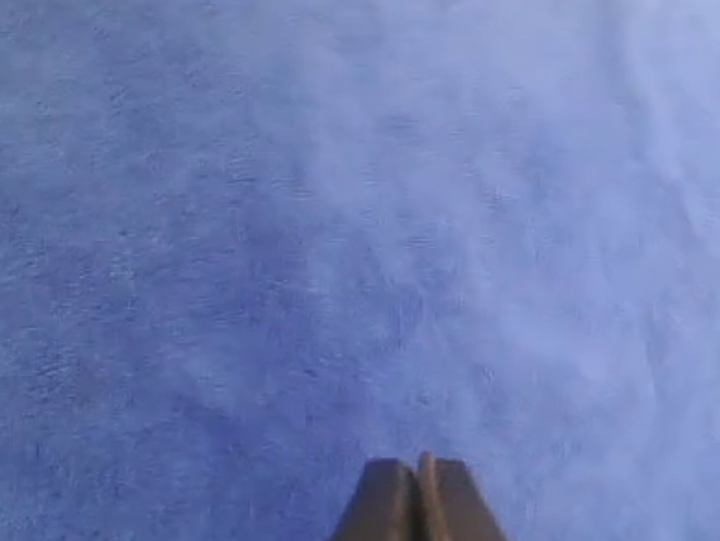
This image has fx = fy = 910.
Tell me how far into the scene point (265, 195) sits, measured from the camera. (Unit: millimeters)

The depth is 199mm.

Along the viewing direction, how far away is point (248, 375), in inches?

Roughly 7.6in.

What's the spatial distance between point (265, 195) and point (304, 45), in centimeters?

approx 3.7cm

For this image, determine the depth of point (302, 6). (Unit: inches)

Estimated at 8.3in.

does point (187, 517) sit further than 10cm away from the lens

Yes

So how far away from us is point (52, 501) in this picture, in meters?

About 0.168m.

